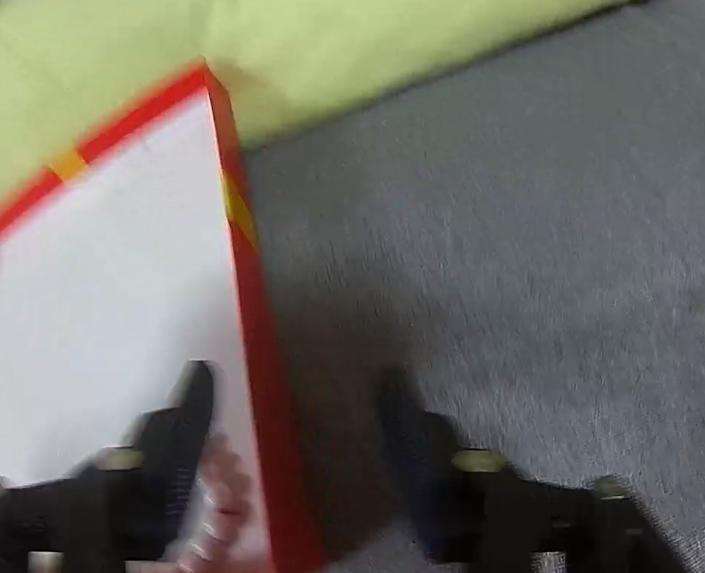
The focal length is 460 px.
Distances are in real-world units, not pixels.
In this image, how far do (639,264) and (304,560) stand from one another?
0.147 meters

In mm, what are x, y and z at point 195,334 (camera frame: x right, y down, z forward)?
(-65, 21, 182)

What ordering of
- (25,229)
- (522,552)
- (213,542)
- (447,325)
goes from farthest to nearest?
(25,229)
(447,325)
(213,542)
(522,552)

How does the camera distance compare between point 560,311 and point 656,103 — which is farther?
point 656,103

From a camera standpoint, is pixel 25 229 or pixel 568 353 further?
pixel 25 229

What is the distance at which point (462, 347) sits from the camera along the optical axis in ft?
0.494

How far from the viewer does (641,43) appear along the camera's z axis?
0.200m

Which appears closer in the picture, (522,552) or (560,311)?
(522,552)

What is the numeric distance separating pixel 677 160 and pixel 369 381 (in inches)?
6.35

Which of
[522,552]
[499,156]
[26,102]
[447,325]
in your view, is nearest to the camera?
[522,552]

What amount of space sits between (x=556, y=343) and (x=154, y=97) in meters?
0.252

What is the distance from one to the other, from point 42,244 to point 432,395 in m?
0.285

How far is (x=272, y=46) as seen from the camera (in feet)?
0.788

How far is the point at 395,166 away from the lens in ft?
0.678

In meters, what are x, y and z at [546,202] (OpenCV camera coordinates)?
(0.079, -0.032, 0.171)

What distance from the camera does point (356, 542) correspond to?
0.411ft

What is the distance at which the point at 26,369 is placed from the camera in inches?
8.33

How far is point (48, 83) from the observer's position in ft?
0.779

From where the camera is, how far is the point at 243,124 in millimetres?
263

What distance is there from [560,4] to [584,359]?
220 millimetres

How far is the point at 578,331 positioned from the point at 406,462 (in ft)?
0.275

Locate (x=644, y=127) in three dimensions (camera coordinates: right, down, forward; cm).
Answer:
(13.9, -6.9, 17.2)

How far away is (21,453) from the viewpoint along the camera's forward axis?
181mm
